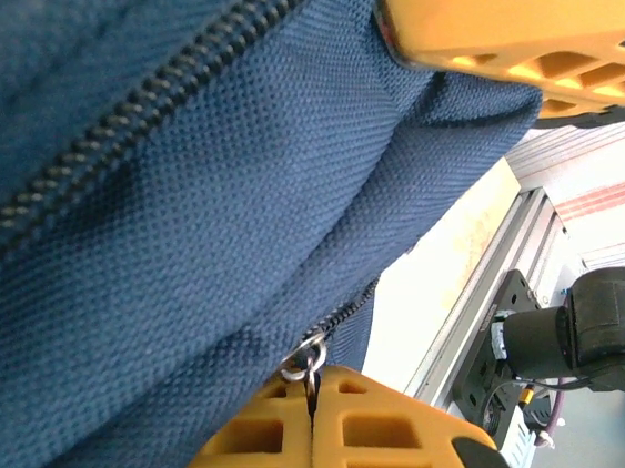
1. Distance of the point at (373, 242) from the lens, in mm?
67 millimetres.
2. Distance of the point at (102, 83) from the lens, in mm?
45 millimetres.
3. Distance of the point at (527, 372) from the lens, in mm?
391 millimetres.
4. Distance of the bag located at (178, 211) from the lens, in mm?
49 millimetres.
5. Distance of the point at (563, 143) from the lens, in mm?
600 millimetres.
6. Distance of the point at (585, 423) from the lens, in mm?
506 millimetres.
